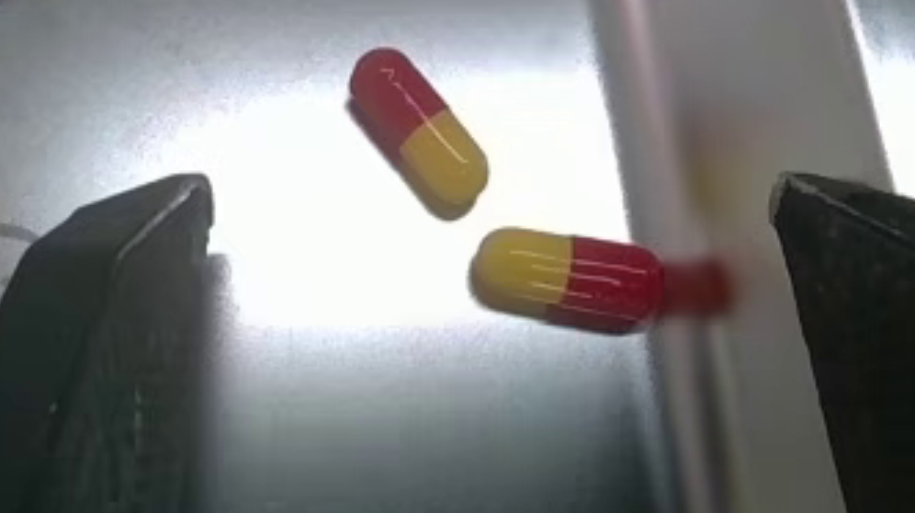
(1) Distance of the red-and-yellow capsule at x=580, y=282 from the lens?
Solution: 11.2 cm
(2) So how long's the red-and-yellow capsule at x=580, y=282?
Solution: 2.0 cm
